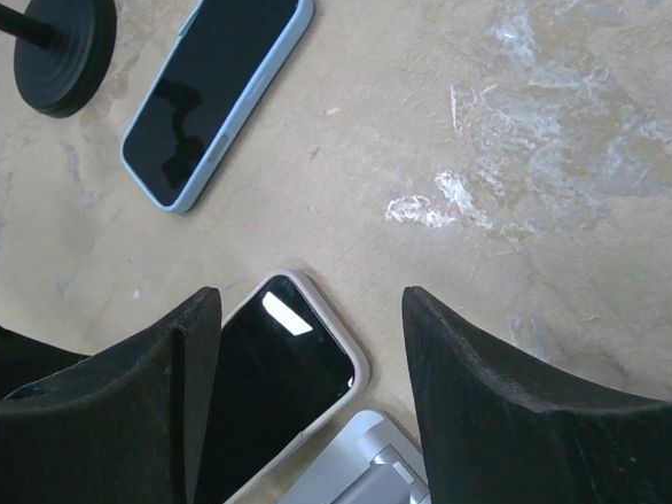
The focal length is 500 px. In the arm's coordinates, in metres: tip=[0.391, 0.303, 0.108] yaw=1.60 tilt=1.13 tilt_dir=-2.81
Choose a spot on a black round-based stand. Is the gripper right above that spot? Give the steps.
Black round-based stand: at (59, 69)
Where the gripper would land: (422, 302)
Gap right in the picture ≈ -0.264 m
Gap up in the picture ≈ 0.175 m
Picture right, in the arm's axes = (cos(yaw), sin(yaw)) = (cos(1.60), sin(1.60)) = (-0.029, 1.000)
Picture up, in the arm's axes = (-sin(yaw), cos(yaw)) = (-1.000, -0.029)
Move = gap right × picture right + gap up × picture up = -0.264 × (-0.029, 1.000) + 0.175 × (-1.000, -0.029) = (-0.167, -0.269) m
Goal = tip + move = (0.391, 0.303) + (-0.167, -0.269) = (0.224, 0.034) m
Length of the move = √((-0.167)² + (-0.269)²) = 0.317 m
Lined up (within 0.02 m)? 0.317 ≥ 0.02, so no
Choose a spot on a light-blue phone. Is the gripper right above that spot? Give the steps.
Light-blue phone: at (244, 26)
Where the gripper would land: (422, 302)
Gap right in the picture ≈ -0.091 m
Gap up in the picture ≈ 0.156 m
Picture right, in the arm's axes = (cos(yaw), sin(yaw)) = (cos(1.60), sin(1.60)) = (-0.029, 1.000)
Picture up, in the arm's axes = (-sin(yaw), cos(yaw)) = (-1.000, -0.029)
Move = gap right × picture right + gap up × picture up = -0.091 × (-0.029, 1.000) + 0.156 × (-1.000, -0.029) = (-0.153, -0.096) m
Goal = tip + move = (0.391, 0.303) + (-0.153, -0.096) = (0.238, 0.207) m
Length of the move = √((-0.153)² + (-0.096)²) = 0.181 m
Lined up (within 0.02 m)? 0.181 ≥ 0.02, so no
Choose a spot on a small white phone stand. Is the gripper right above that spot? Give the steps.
Small white phone stand: at (366, 474)
Where the gripper would land: (422, 302)
Gap right in the picture ≈ -0.025 m
Gap up in the picture ≈ -0.077 m
Picture right, in the arm's axes = (cos(yaw), sin(yaw)) = (cos(1.60), sin(1.60)) = (-0.029, 1.000)
Picture up, in the arm's axes = (-sin(yaw), cos(yaw)) = (-1.000, -0.029)
Move = gap right × picture right + gap up × picture up = -0.025 × (-0.029, 1.000) + (-0.077) × (-1.000, -0.029) = (0.078, -0.023) m
Goal = tip + move = (0.391, 0.303) + (0.078, -0.023) = (0.469, 0.280) m
Length of the move = √(0.078² + (-0.023)²) = 0.081 m
Lined up (within 0.02 m)? 0.081 ≥ 0.02, so no
